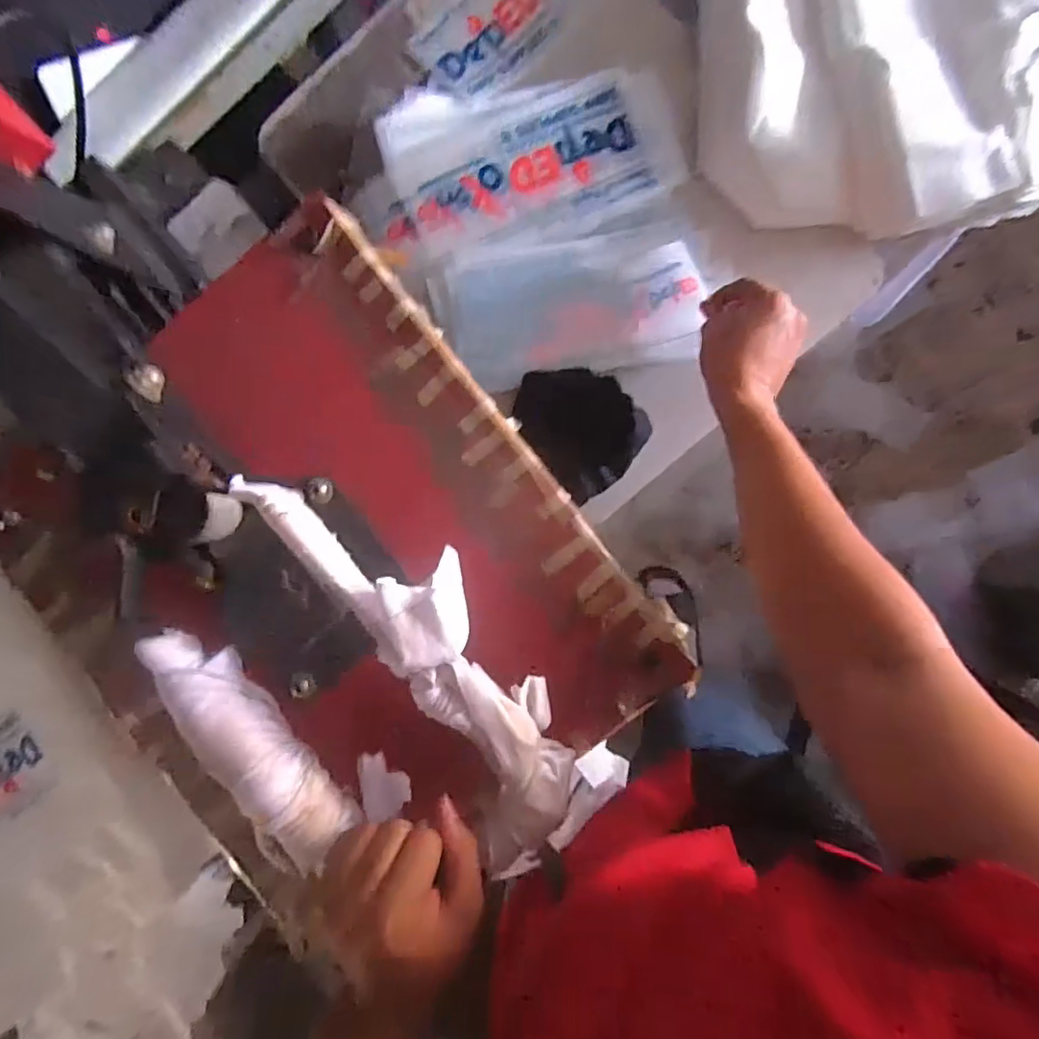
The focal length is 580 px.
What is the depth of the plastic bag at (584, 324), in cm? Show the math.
Edge pixels: (439, 328), (703, 279)
Real size ≈ 27.1 cm
Size in pixels = √((703 − 439)² + (328 − 279)²) = 269 px
Depth = focal length × real size ÷ size in pixels = 580 × 27.1 ÷ 269 = 58.4 cm
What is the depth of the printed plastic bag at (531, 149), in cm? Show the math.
Edge pixels: (389, 181), (672, 116)
Real size ≈ 28.9 cm
Size in pixels = √((672 − 389)² + (181 − 116)²) = 290 px
Depth = focal length × real size ÷ size in pixels = 580 × 28.9 ÷ 290 = 57.8 cm
